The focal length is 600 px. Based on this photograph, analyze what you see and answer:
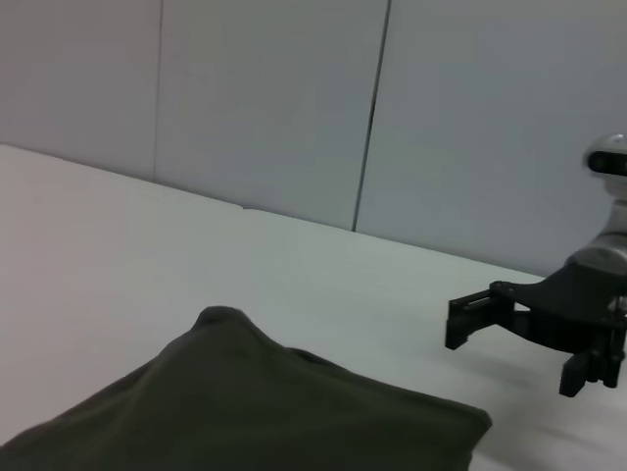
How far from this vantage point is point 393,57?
2.731ft

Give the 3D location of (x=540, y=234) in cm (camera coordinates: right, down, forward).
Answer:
(32.0, -0.8, 82.5)

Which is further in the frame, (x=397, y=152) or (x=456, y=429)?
(x=397, y=152)

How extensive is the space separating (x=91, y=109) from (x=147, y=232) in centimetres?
39.0

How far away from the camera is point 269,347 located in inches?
19.94

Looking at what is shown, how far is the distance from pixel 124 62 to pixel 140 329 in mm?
636

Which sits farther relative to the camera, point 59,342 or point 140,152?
point 140,152

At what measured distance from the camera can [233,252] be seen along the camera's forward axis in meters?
0.74

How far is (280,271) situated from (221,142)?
34.8 cm

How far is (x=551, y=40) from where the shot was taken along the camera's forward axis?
2.489 feet

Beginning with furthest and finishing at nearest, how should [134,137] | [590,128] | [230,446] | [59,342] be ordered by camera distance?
1. [134,137]
2. [590,128]
3. [59,342]
4. [230,446]

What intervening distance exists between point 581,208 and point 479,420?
1.538 feet

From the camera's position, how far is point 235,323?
1.726 feet

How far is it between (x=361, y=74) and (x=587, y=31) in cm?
29.1

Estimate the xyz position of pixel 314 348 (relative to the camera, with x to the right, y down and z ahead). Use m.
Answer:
(0.007, 0.094, 0.517)

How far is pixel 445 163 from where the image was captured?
84.4 cm

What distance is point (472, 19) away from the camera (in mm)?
784

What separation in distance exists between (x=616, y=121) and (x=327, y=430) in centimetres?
58.5

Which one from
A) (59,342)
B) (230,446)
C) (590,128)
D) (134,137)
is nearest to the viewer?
(230,446)

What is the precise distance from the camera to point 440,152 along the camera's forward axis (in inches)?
33.16

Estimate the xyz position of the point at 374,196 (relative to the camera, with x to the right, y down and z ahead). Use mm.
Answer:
(102, -65, 894)

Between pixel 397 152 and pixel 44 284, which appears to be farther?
pixel 397 152

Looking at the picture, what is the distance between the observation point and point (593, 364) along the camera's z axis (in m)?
0.39
